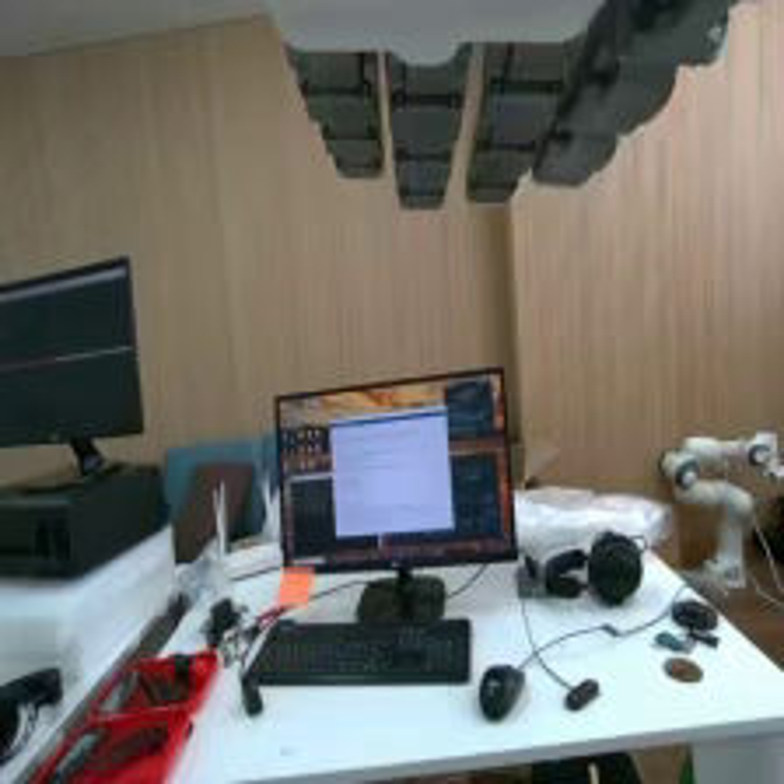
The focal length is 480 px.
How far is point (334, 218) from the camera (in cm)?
255.9
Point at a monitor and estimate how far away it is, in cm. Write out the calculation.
Location: (393, 470)
Endpoints: (284, 503), (507, 486)
Size in the image = √((507 − 284)² + (503 − 486)²) = 224 px
Real size ≈ 49.9 cm
Distance from the camera = focal length × real size / size in the image = 480 × 49.9 / 224 = 106.9 cm
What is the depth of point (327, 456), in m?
1.083
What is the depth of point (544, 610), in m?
1.001
